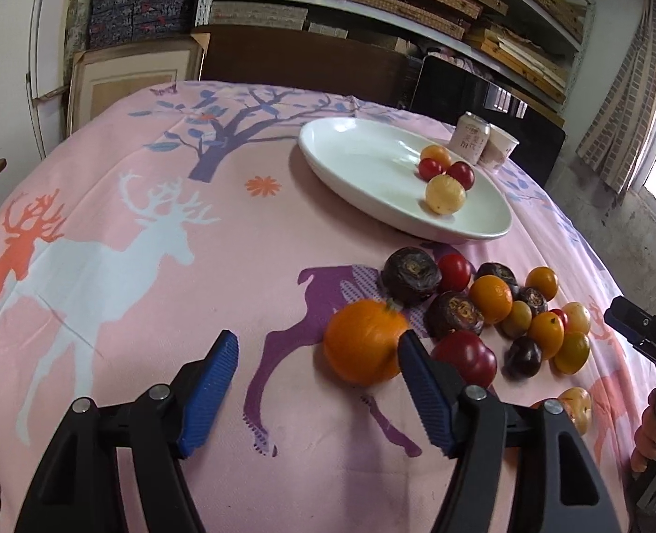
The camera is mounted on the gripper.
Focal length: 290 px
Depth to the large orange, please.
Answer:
It's roughly 12.7 centimetres from the lens.
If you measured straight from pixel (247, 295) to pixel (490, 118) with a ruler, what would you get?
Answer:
That's roughly 138.1 centimetres.
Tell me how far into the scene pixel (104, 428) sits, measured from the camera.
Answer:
Somewhere near 5.5 centimetres.
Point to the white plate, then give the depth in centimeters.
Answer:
(359, 165), 31.6 centimetres
